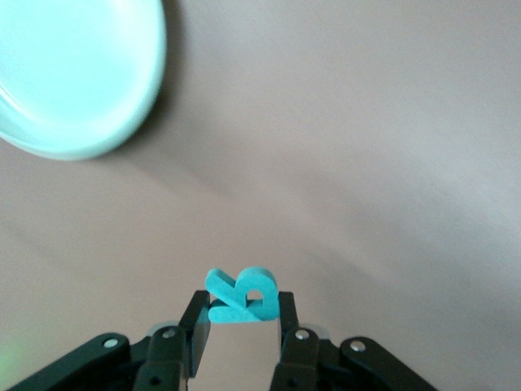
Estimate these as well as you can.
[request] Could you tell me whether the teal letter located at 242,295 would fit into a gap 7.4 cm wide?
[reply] yes
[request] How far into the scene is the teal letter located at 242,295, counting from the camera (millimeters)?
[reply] 148 mm
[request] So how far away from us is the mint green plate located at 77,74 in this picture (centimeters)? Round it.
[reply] 26 cm
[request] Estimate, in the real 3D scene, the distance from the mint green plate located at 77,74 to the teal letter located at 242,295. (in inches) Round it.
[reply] 9 in
